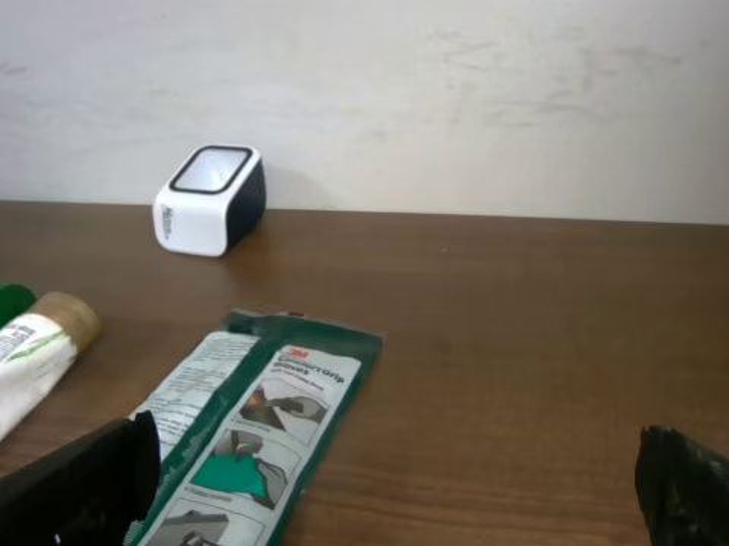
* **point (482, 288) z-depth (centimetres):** 46.7
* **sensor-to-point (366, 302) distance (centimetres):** 45.4
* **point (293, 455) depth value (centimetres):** 29.0
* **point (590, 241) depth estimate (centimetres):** 54.7
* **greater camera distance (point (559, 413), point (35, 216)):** point (35, 216)
